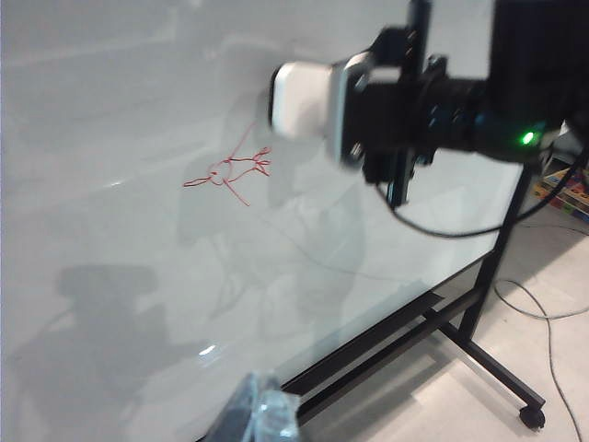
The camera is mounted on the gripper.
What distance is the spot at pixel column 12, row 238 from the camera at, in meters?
0.342 meters.
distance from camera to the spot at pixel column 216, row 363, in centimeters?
59.0 centimeters.
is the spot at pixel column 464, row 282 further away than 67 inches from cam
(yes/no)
No.
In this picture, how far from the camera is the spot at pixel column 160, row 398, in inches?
21.7 inches.
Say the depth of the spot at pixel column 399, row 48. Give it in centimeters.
32.7 centimeters.
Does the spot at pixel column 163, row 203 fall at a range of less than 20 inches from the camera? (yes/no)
Yes.
